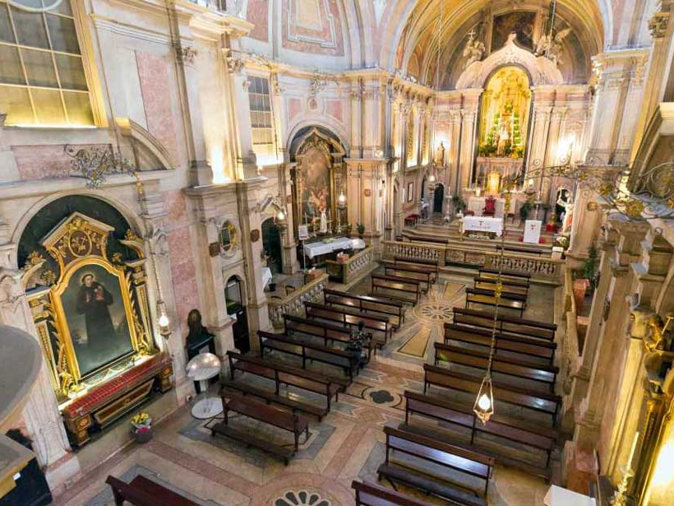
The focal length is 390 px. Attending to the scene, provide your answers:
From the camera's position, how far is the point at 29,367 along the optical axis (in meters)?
1.98

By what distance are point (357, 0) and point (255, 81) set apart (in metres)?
5.90

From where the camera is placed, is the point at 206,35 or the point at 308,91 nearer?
the point at 206,35

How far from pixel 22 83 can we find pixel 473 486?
10019 millimetres

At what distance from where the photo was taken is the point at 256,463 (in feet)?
24.7

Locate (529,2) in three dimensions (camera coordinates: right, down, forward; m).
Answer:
(10.45, -13.58, 21.47)

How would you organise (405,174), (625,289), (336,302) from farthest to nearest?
(405,174) → (336,302) → (625,289)

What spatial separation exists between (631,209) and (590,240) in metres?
13.0

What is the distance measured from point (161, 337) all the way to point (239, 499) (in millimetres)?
3693

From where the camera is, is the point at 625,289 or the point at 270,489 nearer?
the point at 625,289

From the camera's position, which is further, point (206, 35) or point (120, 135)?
point (206, 35)

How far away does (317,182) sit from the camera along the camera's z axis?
57.6ft

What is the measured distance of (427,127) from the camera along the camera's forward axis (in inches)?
1025

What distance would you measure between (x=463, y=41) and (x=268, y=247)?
60.2 feet

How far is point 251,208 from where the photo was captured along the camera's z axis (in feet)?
33.6

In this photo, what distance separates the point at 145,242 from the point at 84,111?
2.59m

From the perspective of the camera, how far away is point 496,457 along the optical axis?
7.26 metres

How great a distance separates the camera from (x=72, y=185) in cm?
638

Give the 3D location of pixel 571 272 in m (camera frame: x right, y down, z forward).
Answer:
(8.80, 0.74, 14.90)

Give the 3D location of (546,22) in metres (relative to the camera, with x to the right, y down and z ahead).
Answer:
(11.53, -12.71, 21.85)

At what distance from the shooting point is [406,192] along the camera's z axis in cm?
2423

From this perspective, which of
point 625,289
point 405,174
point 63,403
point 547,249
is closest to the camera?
point 625,289

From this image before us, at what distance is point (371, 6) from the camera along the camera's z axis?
16.0 m
